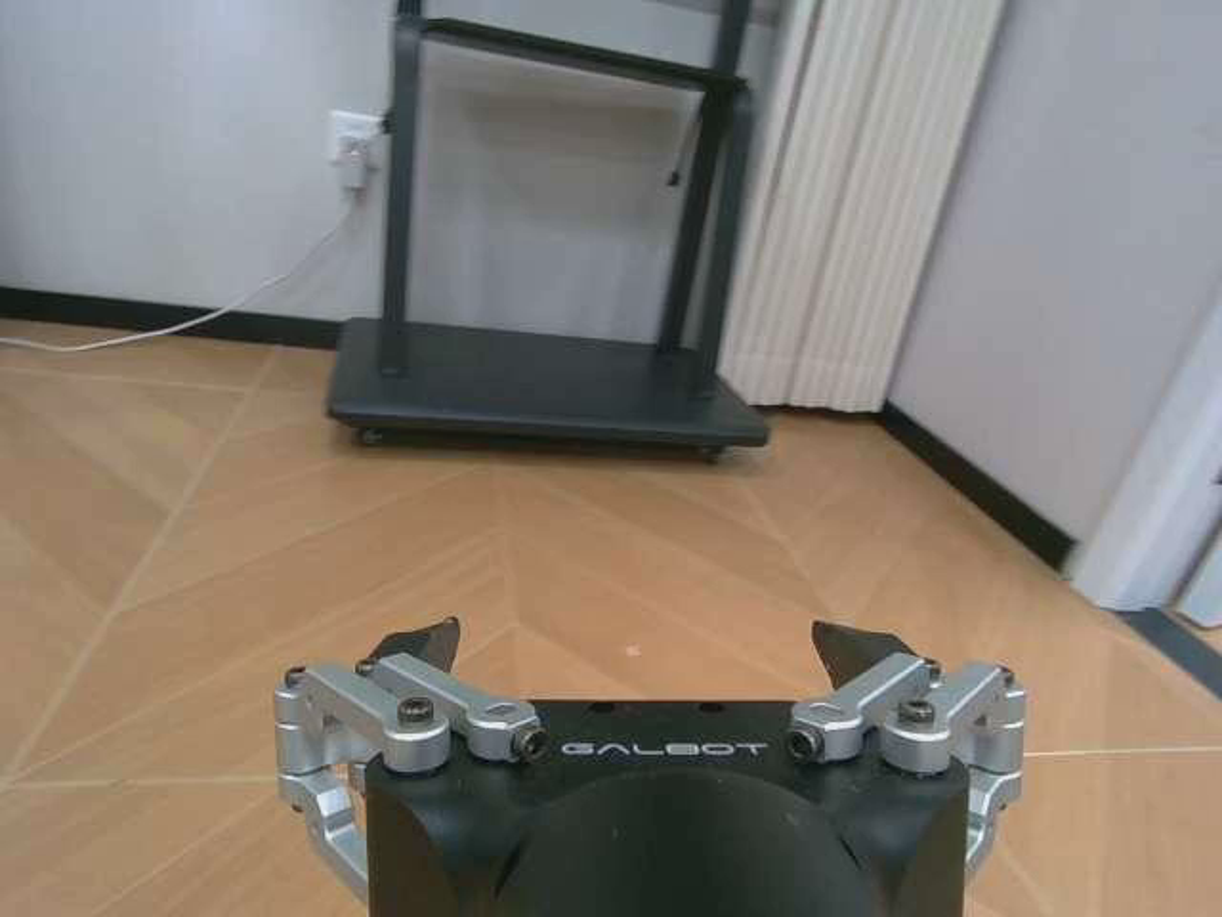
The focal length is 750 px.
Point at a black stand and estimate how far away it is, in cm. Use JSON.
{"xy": [405, 373], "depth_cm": 117.9}
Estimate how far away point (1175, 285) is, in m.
0.986
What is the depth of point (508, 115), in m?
1.333
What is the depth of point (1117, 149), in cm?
107.7
